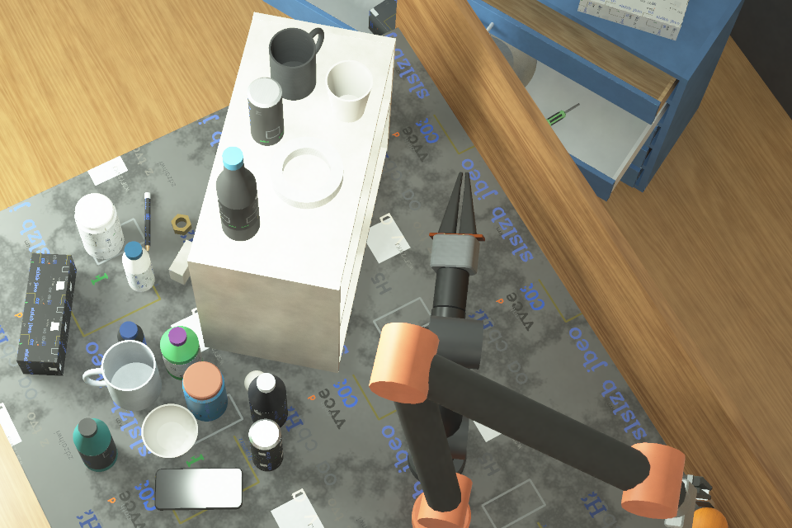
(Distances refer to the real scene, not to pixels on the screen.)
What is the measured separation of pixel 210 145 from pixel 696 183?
1.26 metres

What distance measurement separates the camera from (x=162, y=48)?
3.81m

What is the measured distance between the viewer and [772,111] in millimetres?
3803

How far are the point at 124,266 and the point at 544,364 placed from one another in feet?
2.45

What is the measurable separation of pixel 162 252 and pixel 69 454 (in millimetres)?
398

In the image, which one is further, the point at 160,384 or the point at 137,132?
the point at 137,132

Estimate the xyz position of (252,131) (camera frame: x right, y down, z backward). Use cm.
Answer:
(-22.6, -20.8, -255.0)

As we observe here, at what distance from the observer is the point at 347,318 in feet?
9.36

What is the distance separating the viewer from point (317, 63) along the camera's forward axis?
263.4 cm

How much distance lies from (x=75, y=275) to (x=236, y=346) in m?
0.32

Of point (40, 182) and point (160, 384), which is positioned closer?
point (160, 384)

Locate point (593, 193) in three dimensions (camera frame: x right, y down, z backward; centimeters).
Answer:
(31.9, -11.4, -261.9)

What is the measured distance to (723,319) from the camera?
141.34 inches

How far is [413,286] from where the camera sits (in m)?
2.90

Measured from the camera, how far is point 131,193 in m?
2.95

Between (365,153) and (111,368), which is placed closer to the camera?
(365,153)

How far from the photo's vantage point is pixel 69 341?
2830 millimetres
